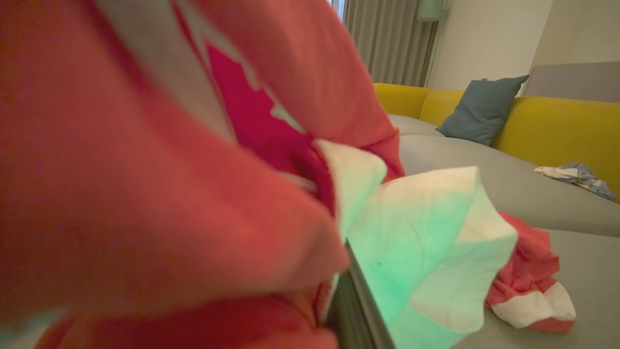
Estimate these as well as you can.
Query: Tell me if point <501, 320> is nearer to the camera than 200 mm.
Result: no
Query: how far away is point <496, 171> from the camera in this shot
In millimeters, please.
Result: 903
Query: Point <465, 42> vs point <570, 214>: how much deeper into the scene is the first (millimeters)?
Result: 2047
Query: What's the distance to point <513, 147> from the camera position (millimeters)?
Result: 1313
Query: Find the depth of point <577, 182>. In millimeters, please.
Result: 796
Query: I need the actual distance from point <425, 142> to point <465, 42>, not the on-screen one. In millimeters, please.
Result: 2152
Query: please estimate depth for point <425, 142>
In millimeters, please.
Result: 1352
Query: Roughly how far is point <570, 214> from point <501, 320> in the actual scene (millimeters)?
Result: 588
